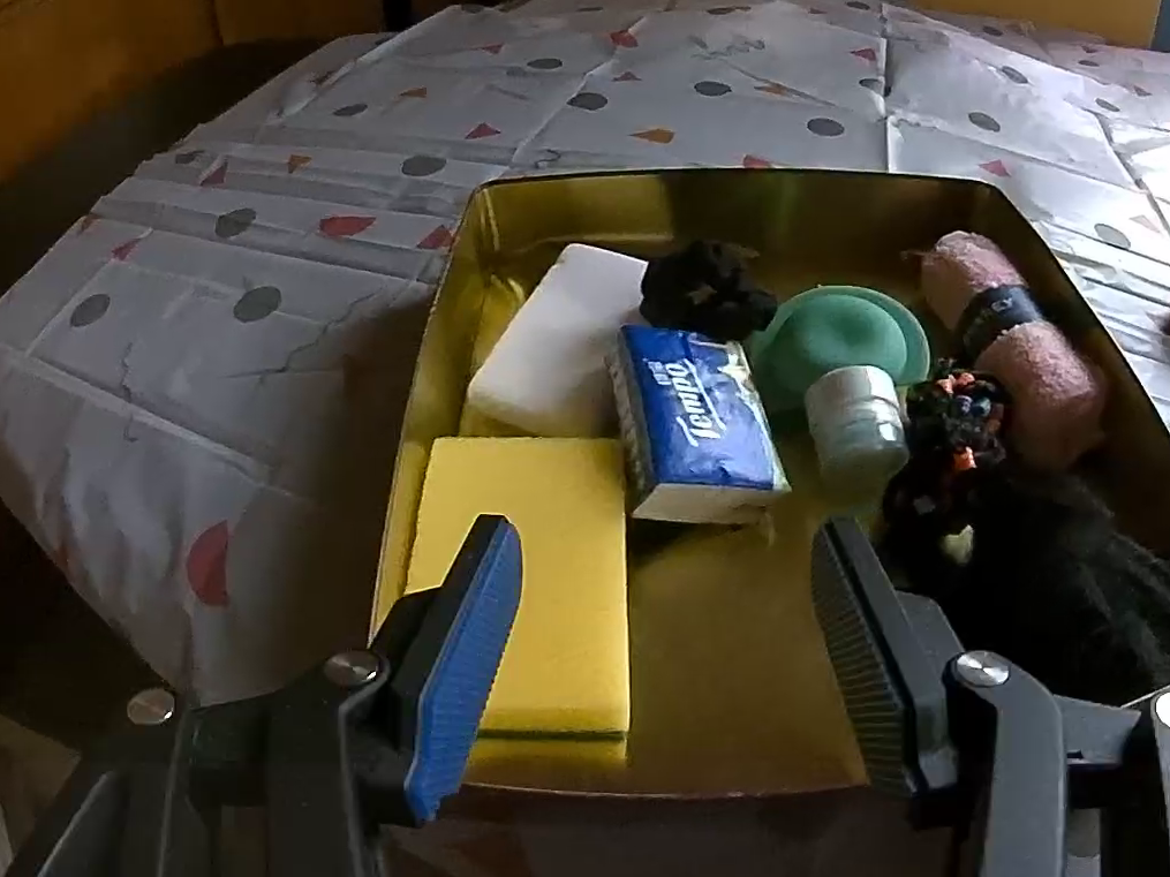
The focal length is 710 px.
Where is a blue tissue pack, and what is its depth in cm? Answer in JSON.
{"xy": [699, 425], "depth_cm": 24.1}
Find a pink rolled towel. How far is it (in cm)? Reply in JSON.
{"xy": [1016, 345], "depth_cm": 27.3}
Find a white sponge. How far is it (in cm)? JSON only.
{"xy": [555, 345], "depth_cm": 29.1}
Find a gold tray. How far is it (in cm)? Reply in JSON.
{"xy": [681, 206], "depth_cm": 35.4}
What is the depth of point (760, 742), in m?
0.195
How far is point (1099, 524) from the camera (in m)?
0.190
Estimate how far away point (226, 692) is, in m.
0.198
